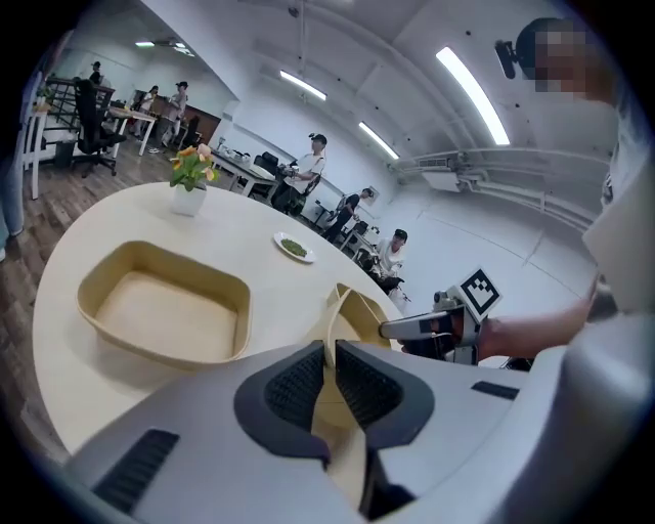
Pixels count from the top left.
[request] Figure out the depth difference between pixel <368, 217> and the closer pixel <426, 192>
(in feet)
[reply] 4.5 feet
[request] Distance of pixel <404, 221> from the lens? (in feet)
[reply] 12.2 feet
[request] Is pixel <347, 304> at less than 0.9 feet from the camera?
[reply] No
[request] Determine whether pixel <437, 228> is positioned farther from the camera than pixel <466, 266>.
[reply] Yes
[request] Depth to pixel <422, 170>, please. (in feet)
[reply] 9.6 feet
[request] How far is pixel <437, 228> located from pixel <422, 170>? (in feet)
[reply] 4.8 feet
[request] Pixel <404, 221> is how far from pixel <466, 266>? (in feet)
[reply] 7.0 feet
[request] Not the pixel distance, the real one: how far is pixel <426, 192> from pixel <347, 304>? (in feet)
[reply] 15.1 feet
